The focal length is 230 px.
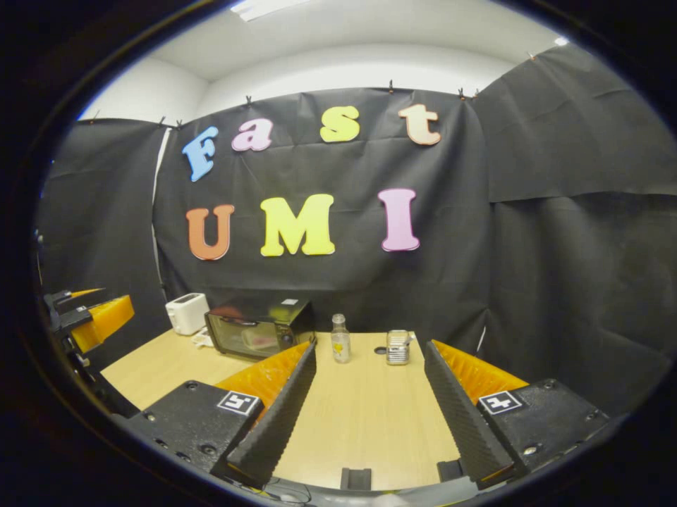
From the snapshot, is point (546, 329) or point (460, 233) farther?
point (460, 233)

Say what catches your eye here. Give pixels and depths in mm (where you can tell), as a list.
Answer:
- oven [257,327]: 658 mm
- clear bottle [340,339]
- toaster [187,313]: 862 mm
- metal cup [398,347]: 651 mm

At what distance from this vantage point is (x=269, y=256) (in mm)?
1059

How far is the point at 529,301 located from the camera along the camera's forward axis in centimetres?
59.6

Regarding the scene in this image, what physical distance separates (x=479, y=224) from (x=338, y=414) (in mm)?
1006

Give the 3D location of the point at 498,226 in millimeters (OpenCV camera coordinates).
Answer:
(700, -144, 813)

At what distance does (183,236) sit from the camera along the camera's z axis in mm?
1054

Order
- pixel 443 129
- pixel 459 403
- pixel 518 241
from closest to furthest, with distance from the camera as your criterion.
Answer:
pixel 459 403 → pixel 518 241 → pixel 443 129

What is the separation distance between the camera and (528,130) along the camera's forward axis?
0.488m

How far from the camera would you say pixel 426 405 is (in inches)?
16.32

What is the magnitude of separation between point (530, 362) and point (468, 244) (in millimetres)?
653

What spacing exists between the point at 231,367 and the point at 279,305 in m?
0.323

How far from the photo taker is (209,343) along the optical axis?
78.7 centimetres

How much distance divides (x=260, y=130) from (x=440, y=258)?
1189 mm

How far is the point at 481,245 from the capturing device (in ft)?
2.929

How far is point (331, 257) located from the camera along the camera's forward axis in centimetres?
101.5

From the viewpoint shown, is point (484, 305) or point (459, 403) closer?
point (459, 403)

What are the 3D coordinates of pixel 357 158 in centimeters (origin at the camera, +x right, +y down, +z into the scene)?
(7.9, -50.6, 97.2)
